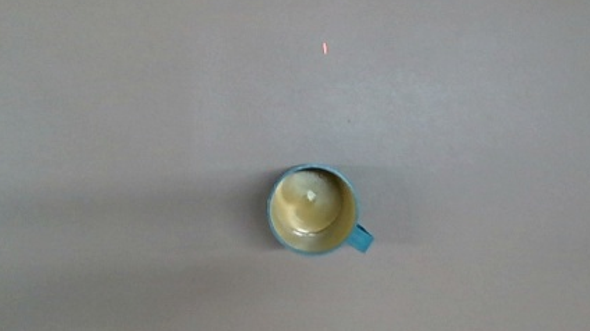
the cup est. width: 93 millimeters.
